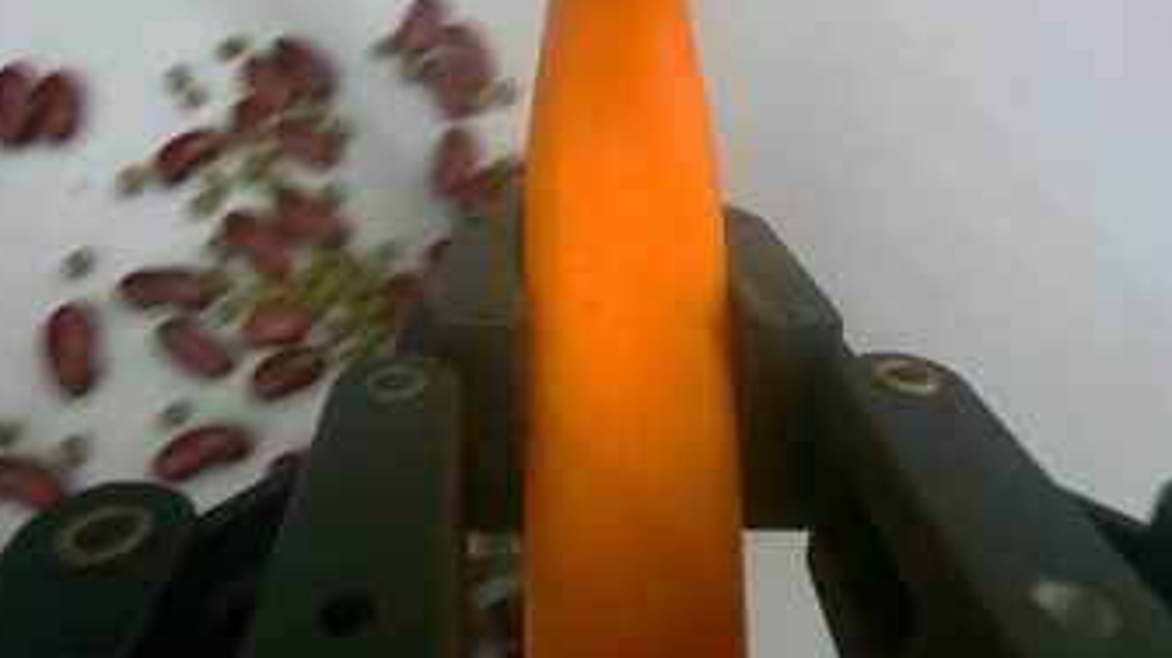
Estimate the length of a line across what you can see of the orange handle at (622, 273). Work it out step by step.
Real span ≈ 2.0 cm
Edges: (527, 277), (726, 269)
Apparent span = √((726 − 527)² + (277 − 269)²) = 199 px
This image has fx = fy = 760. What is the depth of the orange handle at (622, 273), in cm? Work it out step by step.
Distance from the camera = focal length × real span / apparent span = 760 × 2.0 / 199 = 7.6 cm
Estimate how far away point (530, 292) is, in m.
0.08
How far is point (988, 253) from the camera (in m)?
0.18
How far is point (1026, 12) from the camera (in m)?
0.20
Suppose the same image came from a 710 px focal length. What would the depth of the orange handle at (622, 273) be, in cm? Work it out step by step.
Distance from the camera = focal length × real span / apparent span = 710 × 2.0 / 199 = 7.1 cm
